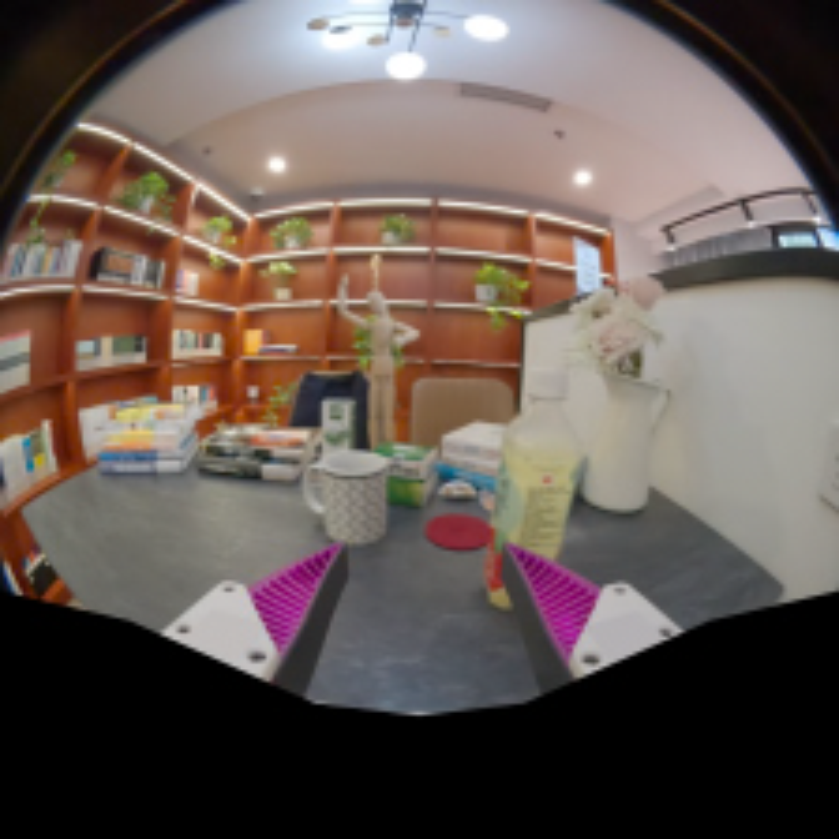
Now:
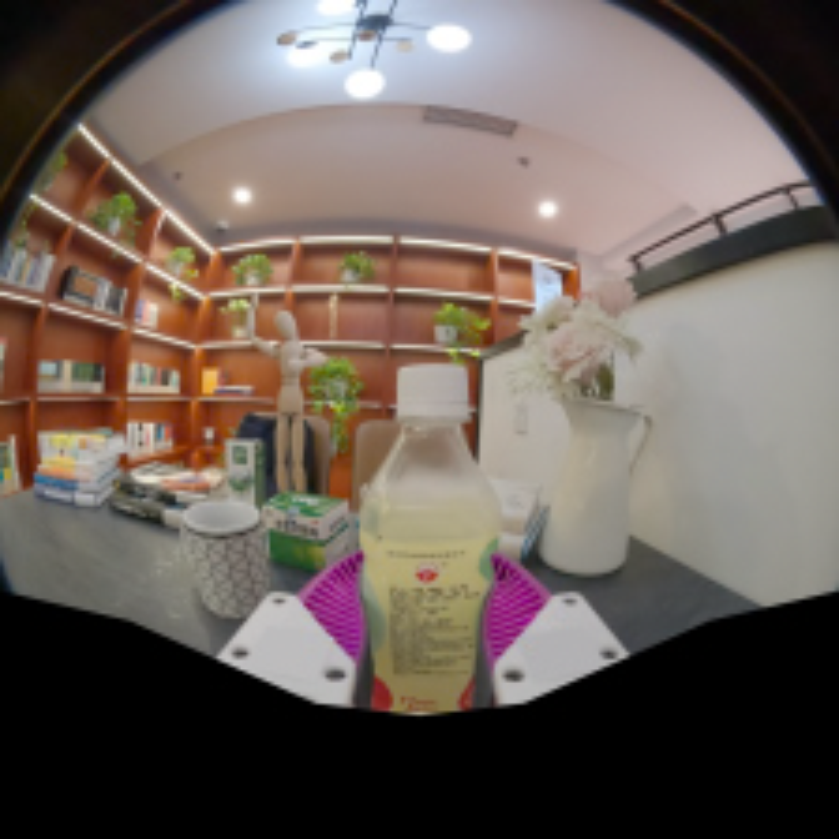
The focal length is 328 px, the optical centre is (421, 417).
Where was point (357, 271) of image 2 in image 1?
[398, 233]
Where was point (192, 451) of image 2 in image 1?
[237, 409]
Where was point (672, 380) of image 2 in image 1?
[689, 363]
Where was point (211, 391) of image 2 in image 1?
[255, 351]
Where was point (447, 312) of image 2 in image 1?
[487, 273]
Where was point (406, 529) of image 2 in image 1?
[540, 453]
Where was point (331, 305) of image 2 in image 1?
[373, 265]
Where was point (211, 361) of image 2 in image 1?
[253, 322]
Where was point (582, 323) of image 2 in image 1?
[620, 318]
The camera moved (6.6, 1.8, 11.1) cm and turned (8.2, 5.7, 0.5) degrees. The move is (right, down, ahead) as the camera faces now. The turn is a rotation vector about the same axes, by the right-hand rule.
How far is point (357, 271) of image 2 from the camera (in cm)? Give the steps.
Same point in image 1: (398, 233)
Lens distortion: too large to triangulate
Estimated depth ≈ 225.7 cm
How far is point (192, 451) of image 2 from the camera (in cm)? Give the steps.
Same point in image 1: (237, 409)
Lens distortion: too large to triangulate
Estimated depth ≈ 221.5 cm
